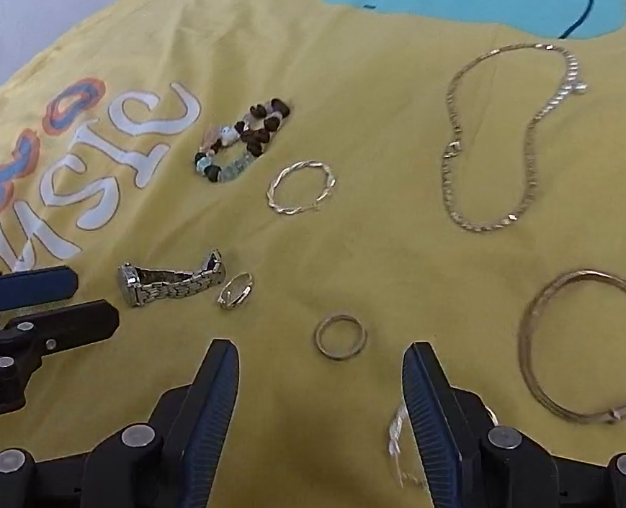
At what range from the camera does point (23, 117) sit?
43.4 cm

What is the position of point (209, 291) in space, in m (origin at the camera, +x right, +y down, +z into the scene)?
(-0.049, 0.018, 0.210)

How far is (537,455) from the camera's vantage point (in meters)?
0.071

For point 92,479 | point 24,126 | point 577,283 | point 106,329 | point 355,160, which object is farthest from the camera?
point 24,126

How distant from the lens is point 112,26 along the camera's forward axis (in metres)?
0.525

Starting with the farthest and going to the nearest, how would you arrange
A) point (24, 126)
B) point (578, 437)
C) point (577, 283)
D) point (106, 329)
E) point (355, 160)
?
point (24, 126) → point (355, 160) → point (106, 329) → point (577, 283) → point (578, 437)

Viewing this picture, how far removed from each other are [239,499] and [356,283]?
0.102 metres

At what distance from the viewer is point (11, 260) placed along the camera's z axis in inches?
10.05

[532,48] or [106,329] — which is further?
[532,48]

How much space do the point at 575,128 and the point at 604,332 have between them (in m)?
0.120

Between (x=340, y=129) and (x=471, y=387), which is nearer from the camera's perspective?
(x=471, y=387)

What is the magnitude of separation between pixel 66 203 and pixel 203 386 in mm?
247

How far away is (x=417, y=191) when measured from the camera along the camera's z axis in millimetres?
213

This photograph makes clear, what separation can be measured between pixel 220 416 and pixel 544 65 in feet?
0.904

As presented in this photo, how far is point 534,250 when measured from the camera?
17.7 cm

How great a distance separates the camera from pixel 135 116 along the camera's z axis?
0.326 metres

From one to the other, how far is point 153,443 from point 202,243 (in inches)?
6.48

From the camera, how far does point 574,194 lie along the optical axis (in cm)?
18.5

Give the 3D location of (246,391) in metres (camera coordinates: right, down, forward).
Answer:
(-0.027, 0.056, 0.174)

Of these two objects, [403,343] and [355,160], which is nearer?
[403,343]

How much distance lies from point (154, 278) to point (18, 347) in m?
0.090

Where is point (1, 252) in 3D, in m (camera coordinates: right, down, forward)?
(-0.223, 0.001, 0.261)

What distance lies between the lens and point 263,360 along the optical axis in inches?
7.13
